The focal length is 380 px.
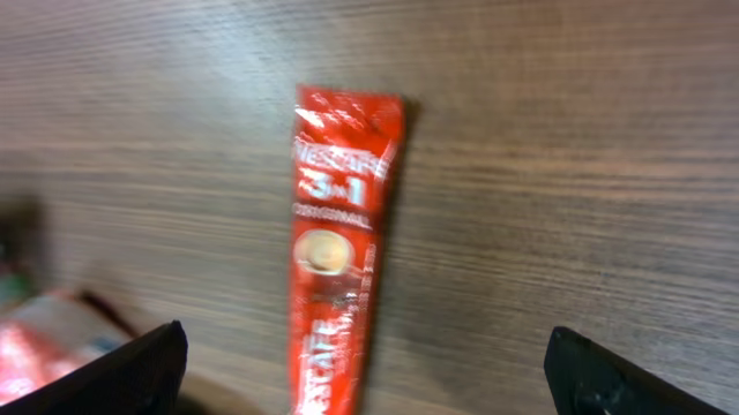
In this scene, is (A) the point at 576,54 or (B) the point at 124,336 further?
(B) the point at 124,336

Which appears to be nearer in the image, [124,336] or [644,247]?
[644,247]

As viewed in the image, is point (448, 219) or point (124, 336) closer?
point (448, 219)

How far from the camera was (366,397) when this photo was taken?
0.149 meters

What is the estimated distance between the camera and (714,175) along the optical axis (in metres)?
0.096

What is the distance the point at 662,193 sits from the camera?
0.328ft

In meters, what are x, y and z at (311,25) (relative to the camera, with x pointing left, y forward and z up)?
(0.018, 0.119, 0.058)

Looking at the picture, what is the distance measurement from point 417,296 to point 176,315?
0.116 meters

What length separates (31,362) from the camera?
0.163 meters

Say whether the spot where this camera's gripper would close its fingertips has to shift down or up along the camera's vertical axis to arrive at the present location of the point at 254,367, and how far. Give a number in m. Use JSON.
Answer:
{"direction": "down", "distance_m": 0.036}

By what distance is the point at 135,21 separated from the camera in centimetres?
14.0

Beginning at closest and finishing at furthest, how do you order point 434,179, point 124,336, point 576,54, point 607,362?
point 607,362 → point 576,54 → point 434,179 → point 124,336

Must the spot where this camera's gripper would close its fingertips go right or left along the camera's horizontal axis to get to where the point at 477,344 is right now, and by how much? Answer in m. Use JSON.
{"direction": "right", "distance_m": 0.038}

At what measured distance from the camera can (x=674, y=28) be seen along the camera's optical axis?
9.1 cm

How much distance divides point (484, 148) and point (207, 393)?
0.169 m

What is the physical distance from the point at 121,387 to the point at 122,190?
119 millimetres

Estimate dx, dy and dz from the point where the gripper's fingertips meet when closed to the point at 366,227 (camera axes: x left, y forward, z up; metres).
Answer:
(0.000, 0.027, 0.028)

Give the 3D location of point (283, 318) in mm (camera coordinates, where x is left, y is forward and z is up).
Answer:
(34, 153, -46)

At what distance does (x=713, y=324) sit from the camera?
0.342 ft

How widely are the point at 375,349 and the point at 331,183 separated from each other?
0.220ft

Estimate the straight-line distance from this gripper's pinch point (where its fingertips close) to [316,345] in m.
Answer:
0.048

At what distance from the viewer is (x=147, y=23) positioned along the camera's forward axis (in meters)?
0.139

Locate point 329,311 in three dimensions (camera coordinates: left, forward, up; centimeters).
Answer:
(1.3, 13.3, -3.8)

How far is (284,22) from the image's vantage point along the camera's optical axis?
4.79 inches

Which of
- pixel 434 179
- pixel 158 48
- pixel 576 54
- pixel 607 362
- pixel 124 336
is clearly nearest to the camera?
pixel 607 362

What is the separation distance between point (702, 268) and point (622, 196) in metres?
0.029
